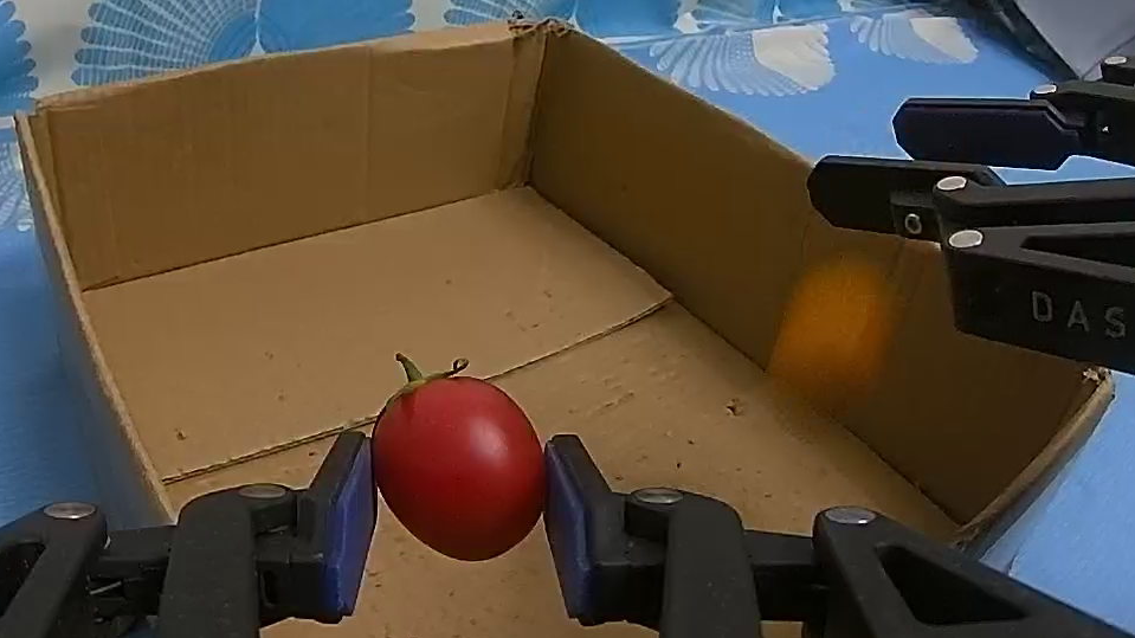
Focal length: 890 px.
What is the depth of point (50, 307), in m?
0.427
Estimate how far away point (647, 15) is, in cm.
82.5
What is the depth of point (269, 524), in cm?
10.1
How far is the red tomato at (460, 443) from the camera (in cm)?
14.8
